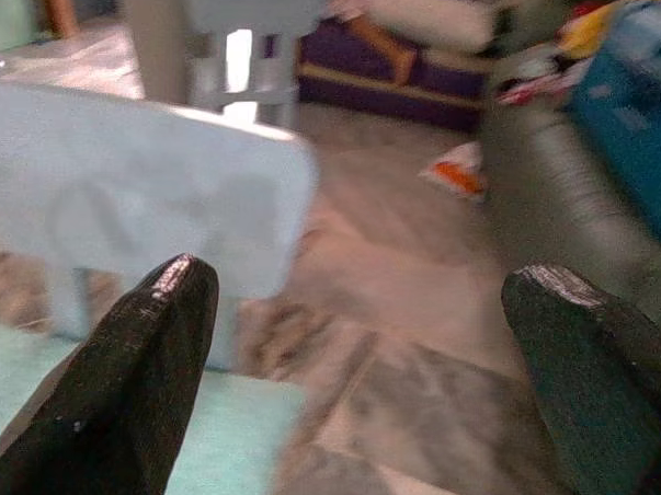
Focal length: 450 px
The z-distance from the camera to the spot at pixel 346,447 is 32 inches.
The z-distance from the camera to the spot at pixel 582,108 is 37 inches.
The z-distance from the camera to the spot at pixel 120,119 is 15 inches.
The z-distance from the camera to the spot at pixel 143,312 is 3 inches.
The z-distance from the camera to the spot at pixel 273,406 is 18 inches.
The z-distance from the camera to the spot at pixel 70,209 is 17 inches.
